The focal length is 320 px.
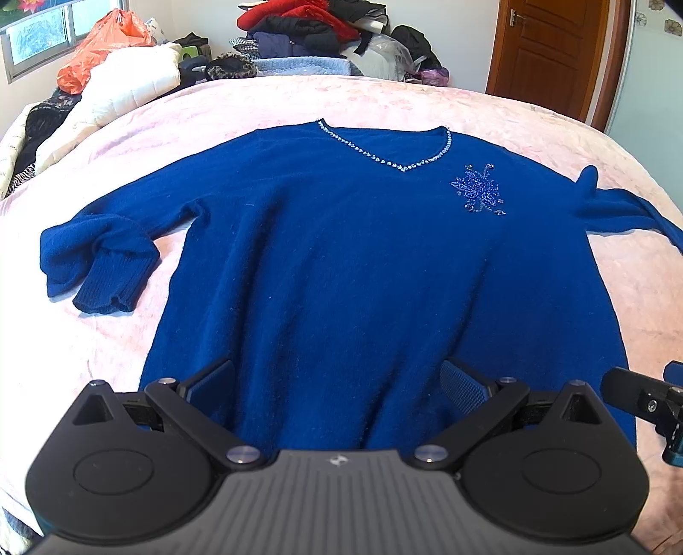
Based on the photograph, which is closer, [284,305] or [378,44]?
[284,305]

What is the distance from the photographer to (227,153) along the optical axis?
1.195 ft

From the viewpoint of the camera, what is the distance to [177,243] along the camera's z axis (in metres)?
0.257

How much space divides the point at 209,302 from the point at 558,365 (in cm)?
24.5

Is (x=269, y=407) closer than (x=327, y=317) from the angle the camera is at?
Yes

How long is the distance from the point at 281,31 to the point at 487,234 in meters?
1.775

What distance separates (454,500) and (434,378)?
5.18 inches

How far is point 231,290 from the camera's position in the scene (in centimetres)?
20.1

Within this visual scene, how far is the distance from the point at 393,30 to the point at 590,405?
2503mm

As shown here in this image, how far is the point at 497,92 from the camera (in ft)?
6.233

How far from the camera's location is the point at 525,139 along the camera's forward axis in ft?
1.505

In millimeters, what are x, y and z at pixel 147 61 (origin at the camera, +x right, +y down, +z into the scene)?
(-513, -598, 585)

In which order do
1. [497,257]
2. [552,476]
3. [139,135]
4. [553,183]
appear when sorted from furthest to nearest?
[139,135], [553,183], [497,257], [552,476]

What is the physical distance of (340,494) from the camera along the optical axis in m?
0.049

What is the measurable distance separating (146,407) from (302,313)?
0.130 metres

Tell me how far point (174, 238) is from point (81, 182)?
276mm

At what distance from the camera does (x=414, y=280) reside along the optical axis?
0.734 ft

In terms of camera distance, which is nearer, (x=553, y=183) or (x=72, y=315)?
(x=72, y=315)

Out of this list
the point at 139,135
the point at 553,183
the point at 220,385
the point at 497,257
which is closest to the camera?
the point at 220,385

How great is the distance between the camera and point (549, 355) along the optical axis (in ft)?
0.587

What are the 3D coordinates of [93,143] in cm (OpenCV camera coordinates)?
(-50.6, -29.0, 46.8)

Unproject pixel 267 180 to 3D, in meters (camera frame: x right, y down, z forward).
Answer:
(-0.072, -0.106, 0.311)

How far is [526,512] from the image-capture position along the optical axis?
3.7 cm
